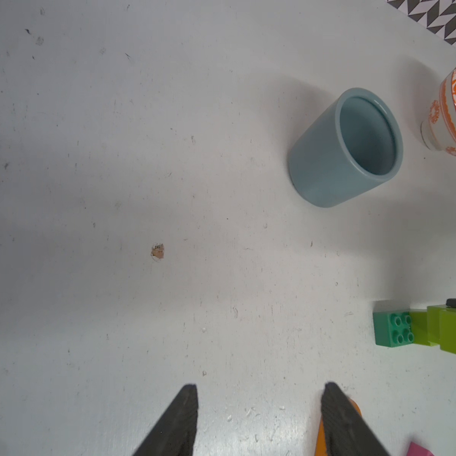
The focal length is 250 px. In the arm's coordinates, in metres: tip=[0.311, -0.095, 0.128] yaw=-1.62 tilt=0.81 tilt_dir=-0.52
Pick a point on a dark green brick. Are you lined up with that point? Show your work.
Dark green brick: at (393, 330)
Going straight down, the gripper lands at: (185, 348)
Error right in the picture ≈ 0.208 m
Error up in the picture ≈ 0.008 m
Picture right, in the arm's axes = (cos(yaw), sin(yaw)) = (cos(-1.62), sin(-1.62)) = (-0.049, -0.999)
Picture up, in the arm's axes = (-sin(yaw), cos(yaw)) = (0.999, -0.049)
Move = error right × picture right + error up × picture up = 0.208 × (-0.049, -0.999) + 0.008 × (0.999, -0.049) = (-0.002, -0.208) m
New position = tip + move = (0.311, -0.095) + (-0.002, -0.208) = (0.309, -0.303) m
Distance to move = √((-0.002)² + (-0.208)²) = 0.208 m
Lined up (within 0.02 m)? 0.208 ≥ 0.02, so no
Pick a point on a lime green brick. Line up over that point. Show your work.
Lime green brick: at (421, 328)
Going straight down, the gripper lands at: (185, 348)
Error right in the picture ≈ 0.235 m
Error up in the picture ≈ 0.010 m
Picture right, in the arm's axes = (cos(yaw), sin(yaw)) = (cos(-1.62), sin(-1.62)) = (-0.049, -0.999)
Picture up, in the arm's axes = (-sin(yaw), cos(yaw)) = (0.999, -0.049)
Move = error right × picture right + error up × picture up = 0.235 × (-0.049, -0.999) + 0.010 × (0.999, -0.049) = (-0.002, -0.235) m
New position = tip + move = (0.311, -0.095) + (-0.002, -0.235) = (0.309, -0.330) m
Distance to move = √((-0.002)² + (-0.235)²) = 0.235 m
Lined up before the move (within 0.02 m)? 0.235 ≥ 0.02, so no
